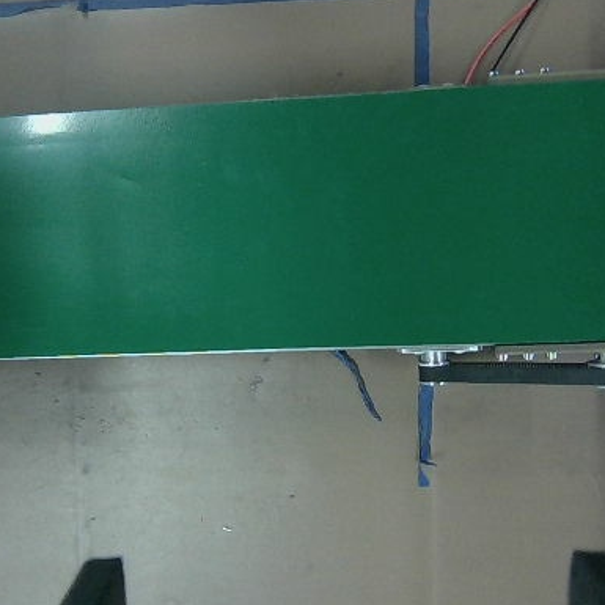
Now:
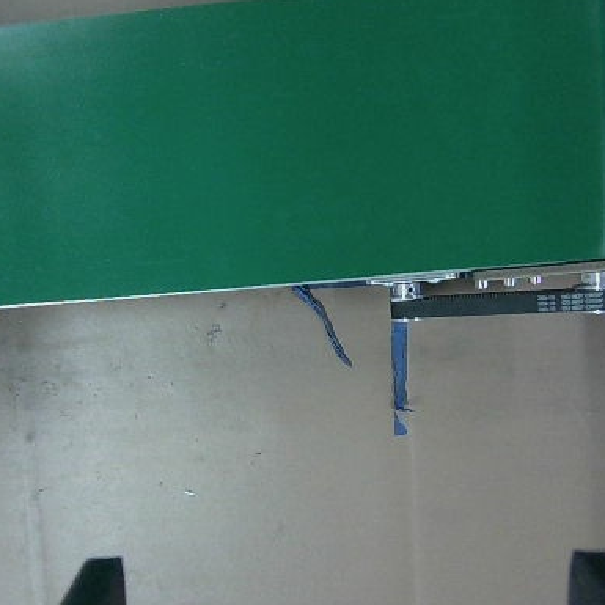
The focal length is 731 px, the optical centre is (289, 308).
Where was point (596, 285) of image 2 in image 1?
out of view
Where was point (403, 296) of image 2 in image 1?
[430, 362]
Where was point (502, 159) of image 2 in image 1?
[524, 247]
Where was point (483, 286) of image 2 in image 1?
[503, 358]
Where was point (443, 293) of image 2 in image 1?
[467, 360]
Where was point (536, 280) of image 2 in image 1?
[552, 355]
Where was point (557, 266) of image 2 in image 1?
[571, 345]
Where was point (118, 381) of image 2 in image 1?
[168, 423]
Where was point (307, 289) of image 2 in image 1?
[343, 349]
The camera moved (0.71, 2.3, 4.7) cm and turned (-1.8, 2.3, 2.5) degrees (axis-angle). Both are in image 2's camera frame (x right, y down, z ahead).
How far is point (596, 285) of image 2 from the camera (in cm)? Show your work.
Match in image 1: out of view, so can't triangulate
Estimated depth ≈ 38.3 cm
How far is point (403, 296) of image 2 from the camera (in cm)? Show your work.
Match in image 1: (430, 362)
Lens distortion: small
Without the rotation = (430, 362) rotated by (1.8, -2.3, -2.5) degrees = (401, 333)
Disparity in y = 333 - 296 = 37 px
Pixels from centre = 333 - 308 = 25 px
Depth = (focal length × move down - pixels from centre × move ahead) / disparity = (731 × 2.3 - 25 × 4.7) / 37 = (1681.3 - 117.5) / 37 = 1563.8 / 37 = 42.3 cm
